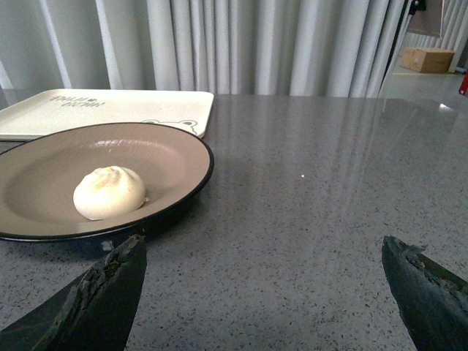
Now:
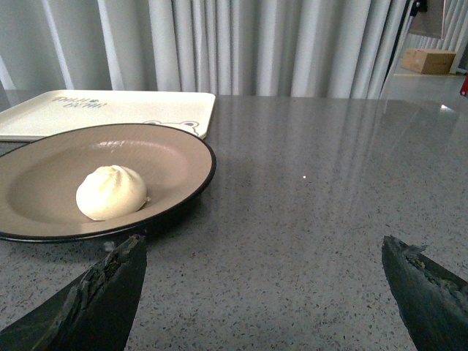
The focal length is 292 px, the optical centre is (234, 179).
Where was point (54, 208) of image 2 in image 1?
[51, 207]
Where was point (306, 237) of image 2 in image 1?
[304, 236]
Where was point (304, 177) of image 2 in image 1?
[303, 176]
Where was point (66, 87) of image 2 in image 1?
[64, 86]
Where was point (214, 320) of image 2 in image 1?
[212, 319]
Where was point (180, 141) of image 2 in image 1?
[179, 140]
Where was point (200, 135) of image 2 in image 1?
[198, 134]
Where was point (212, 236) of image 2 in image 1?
[210, 235]
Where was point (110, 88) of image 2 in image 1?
[109, 87]
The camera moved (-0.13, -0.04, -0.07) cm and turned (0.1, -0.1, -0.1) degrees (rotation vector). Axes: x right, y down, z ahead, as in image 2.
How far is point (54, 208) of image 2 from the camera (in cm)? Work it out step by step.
In image 1: (51, 207)
Lens distortion: small
With the camera's turn undone = (51, 207) rotated by (-0.1, 0.1, 0.1) degrees = (52, 207)
Parallax in x = 52 - 54 = -2 px, too small to triangulate
Depth by eye ≈ 27.1 cm
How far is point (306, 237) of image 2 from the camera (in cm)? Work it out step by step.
In image 1: (304, 236)
Lens distortion: small
With the camera's turn undone = (304, 236) rotated by (-0.1, 0.1, 0.1) degrees = (304, 237)
Parallax in x = 304 - 306 = -2 px, too small to triangulate
Depth by eye ≈ 27.2 cm
